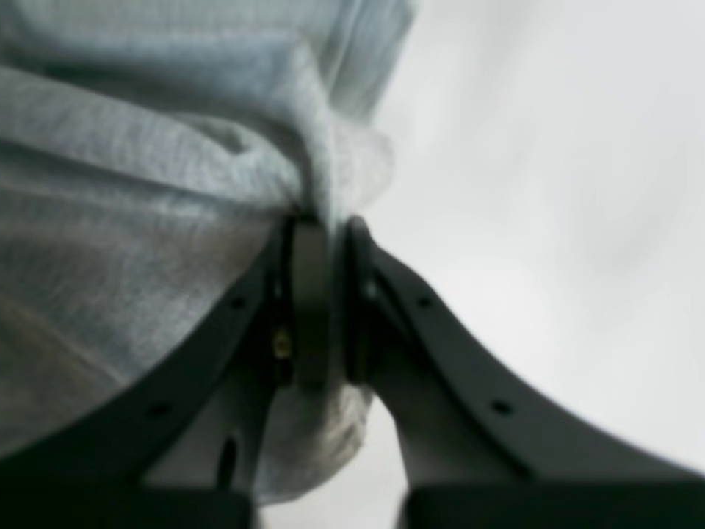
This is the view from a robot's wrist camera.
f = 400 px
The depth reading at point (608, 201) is 0.208 metres.
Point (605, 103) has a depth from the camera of 0.201 metres.
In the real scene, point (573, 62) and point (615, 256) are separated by 0.098 metres, point to point.
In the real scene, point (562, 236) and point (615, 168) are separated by 0.041 metres, point to point.
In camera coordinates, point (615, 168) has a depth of 0.206 metres.
